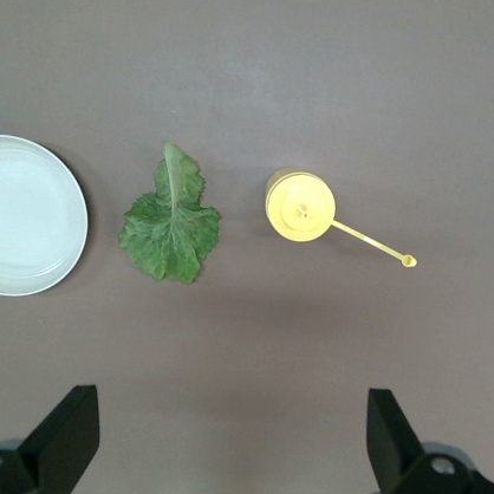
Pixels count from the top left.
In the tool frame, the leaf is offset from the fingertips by eleven centimetres to the left, one centimetre up and forty centimetres forward.
